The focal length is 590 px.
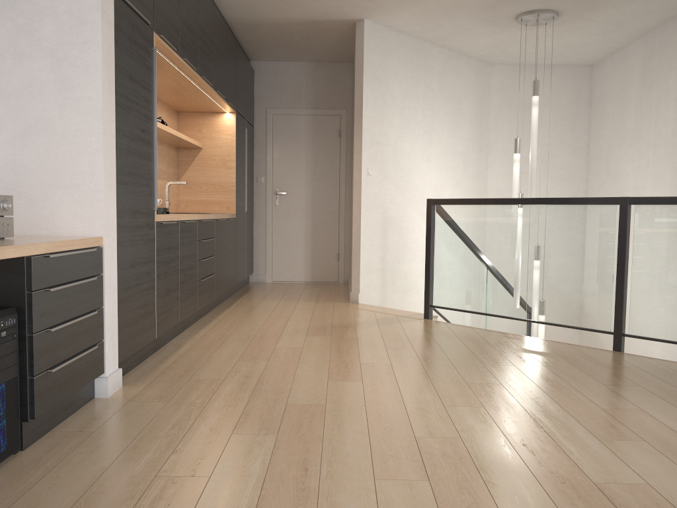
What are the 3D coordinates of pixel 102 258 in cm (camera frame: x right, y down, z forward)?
(-108, 2, 268)

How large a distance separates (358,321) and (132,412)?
2467 mm

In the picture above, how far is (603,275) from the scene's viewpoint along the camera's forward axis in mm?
3877

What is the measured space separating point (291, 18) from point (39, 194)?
3.58m

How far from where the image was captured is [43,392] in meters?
2.17

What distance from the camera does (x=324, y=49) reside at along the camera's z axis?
656 centimetres

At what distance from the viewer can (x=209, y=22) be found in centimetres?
474

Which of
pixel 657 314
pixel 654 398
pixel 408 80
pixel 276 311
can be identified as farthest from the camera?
pixel 408 80

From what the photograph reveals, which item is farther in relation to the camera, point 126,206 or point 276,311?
point 276,311

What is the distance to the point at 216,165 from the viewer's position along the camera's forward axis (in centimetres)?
599

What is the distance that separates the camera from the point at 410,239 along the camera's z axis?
20.4 feet

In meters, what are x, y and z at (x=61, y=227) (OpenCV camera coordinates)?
(-1.27, -0.12, 2.69)

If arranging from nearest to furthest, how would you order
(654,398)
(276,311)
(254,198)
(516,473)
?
(516,473) < (654,398) < (276,311) < (254,198)

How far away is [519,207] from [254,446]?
9.41ft

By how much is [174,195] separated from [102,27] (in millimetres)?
3325

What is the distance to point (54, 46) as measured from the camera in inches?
104

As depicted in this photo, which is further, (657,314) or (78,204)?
(657,314)

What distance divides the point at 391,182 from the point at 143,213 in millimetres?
3203

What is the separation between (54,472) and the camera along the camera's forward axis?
6.38 feet

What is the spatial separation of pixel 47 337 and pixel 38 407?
25 cm

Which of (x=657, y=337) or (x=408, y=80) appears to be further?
(x=408, y=80)

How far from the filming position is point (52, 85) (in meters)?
2.64

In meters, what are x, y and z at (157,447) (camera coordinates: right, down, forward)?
(-0.67, 0.71, 2.16)
